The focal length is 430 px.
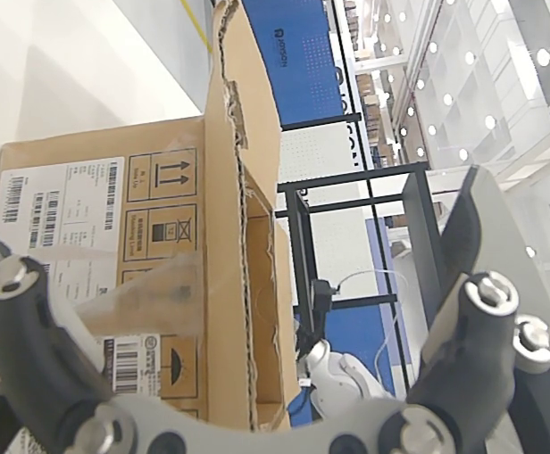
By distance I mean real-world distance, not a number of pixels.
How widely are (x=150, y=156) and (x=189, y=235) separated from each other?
6.2 centimetres

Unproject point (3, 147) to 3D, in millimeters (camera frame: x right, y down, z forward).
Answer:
(-198, -56, 296)

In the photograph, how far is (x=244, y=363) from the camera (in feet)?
0.77

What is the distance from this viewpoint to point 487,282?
0.280 ft

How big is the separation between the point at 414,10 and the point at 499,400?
590.7cm

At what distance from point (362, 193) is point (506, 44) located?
3052 mm

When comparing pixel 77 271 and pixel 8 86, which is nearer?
pixel 77 271

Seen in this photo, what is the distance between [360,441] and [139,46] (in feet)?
1.97

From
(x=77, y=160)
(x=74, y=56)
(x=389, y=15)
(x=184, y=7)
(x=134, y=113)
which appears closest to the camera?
(x=77, y=160)

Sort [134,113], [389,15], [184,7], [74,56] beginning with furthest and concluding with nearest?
1. [389,15]
2. [184,7]
3. [134,113]
4. [74,56]

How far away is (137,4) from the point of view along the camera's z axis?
206.8 centimetres

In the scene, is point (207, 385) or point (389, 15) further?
point (389, 15)

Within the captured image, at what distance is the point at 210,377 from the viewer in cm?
23.5

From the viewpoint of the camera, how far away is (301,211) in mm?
1276

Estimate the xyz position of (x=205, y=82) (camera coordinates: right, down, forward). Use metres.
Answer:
(-0.554, -1.147, 3.282)

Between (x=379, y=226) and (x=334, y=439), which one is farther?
(x=379, y=226)

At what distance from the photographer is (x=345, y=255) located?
325.1 cm

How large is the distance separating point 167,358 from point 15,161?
178 millimetres

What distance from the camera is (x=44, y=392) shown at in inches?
2.84

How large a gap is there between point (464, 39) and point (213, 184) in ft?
19.06

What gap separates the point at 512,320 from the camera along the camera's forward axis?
0.08 metres

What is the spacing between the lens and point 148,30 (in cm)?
221.0

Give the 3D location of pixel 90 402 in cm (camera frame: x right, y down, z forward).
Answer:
(-3.0, 2.9, 7.3)
